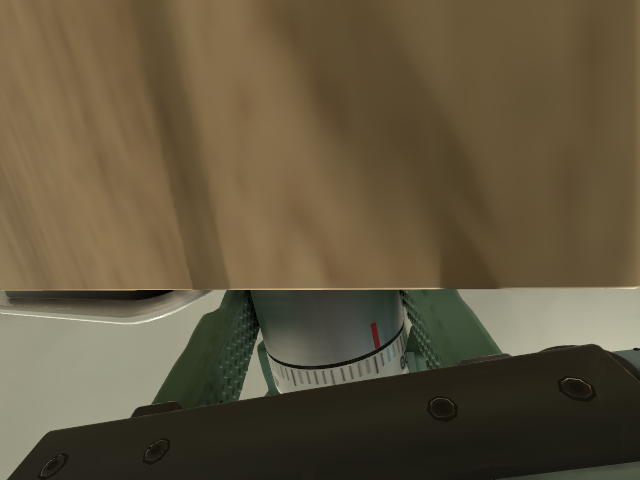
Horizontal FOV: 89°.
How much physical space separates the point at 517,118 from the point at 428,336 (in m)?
0.06

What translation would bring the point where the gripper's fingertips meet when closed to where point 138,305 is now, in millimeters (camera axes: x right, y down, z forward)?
(-90, 15, 6)

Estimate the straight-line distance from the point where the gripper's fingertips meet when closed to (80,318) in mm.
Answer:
130

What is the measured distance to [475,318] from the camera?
8.9cm

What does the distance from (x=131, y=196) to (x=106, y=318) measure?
73mm

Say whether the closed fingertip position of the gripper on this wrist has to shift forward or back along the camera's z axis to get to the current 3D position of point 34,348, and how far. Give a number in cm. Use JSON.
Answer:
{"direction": "forward", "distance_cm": 15.6}

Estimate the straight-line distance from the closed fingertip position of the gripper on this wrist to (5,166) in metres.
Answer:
0.16

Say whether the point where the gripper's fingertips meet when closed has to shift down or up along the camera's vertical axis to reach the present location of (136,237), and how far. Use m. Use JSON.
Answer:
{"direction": "up", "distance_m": 0.018}

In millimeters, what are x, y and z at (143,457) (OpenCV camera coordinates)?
(-31, 38, 58)

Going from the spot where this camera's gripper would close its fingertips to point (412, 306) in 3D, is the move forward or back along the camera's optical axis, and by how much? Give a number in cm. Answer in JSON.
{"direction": "back", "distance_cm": 4.6}

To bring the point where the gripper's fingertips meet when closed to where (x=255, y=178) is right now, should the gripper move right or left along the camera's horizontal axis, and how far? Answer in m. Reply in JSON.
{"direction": "left", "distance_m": 0.020}

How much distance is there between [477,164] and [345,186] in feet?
0.10

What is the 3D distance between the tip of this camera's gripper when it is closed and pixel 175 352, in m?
0.37

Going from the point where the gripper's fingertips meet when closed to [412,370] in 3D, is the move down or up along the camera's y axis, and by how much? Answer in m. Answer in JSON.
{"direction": "down", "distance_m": 0.036}

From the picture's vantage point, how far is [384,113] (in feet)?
0.23

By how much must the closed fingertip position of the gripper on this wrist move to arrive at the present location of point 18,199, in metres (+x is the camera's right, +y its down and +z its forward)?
(-0.152, -0.037, 0.011)

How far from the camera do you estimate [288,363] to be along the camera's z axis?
0.12 m

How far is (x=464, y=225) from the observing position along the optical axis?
70 mm

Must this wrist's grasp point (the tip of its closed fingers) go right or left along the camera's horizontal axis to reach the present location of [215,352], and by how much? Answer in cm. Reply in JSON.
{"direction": "left", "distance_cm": 3.5}

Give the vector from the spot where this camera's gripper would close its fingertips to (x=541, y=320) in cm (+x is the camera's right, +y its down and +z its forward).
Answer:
(96.0, 33.3, 127.3)
